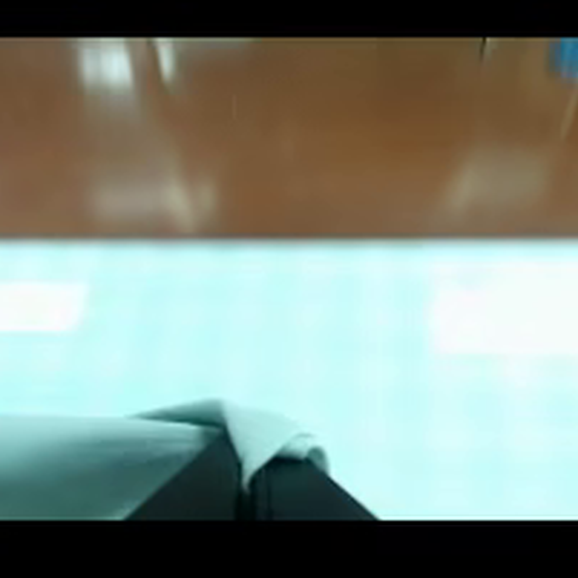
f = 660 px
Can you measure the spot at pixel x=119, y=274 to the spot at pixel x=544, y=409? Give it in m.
0.536

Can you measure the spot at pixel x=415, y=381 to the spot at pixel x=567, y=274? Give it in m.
0.230

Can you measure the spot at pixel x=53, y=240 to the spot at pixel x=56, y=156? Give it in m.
0.115

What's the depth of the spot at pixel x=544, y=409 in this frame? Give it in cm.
68.6

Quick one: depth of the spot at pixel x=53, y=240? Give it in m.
0.909

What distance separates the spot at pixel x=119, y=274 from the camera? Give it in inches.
34.0

